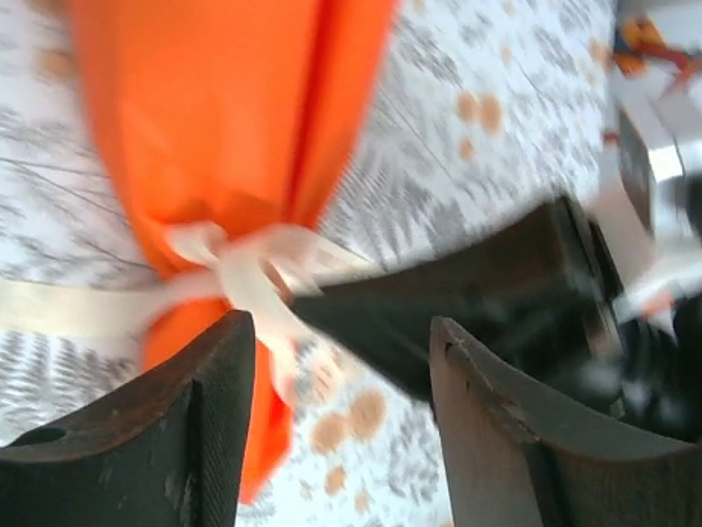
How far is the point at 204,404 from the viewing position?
96 millimetres

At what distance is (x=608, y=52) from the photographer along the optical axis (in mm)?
757

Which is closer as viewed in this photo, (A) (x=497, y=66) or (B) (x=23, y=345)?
(B) (x=23, y=345)

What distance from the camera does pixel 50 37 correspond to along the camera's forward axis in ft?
0.944

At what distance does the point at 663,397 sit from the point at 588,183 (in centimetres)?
51.9

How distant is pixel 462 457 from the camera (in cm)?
10.7

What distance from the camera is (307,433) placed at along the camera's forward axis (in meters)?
0.425

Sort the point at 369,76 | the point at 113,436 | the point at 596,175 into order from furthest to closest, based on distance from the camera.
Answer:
the point at 596,175, the point at 369,76, the point at 113,436

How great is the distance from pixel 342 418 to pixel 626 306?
0.884ft

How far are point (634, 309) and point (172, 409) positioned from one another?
19.3 cm

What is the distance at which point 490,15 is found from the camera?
22.13 inches

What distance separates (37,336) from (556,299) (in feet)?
0.801

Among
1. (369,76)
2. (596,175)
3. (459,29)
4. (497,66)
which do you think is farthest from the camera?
(596,175)

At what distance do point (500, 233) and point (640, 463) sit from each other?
0.699ft

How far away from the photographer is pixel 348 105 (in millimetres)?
339

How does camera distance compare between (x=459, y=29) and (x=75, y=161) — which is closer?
(x=75, y=161)

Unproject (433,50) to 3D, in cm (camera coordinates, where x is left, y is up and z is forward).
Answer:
(-7.1, 18.1, 50.4)

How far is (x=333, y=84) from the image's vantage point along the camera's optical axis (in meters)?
0.332

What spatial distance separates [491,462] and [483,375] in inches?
0.65

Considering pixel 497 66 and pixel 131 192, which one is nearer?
pixel 131 192

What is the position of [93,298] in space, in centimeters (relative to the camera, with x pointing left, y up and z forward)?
(13.6, -1.8, 31.1)

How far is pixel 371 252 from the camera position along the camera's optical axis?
461 millimetres

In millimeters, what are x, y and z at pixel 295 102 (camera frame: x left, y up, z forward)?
(28, 82, 301)
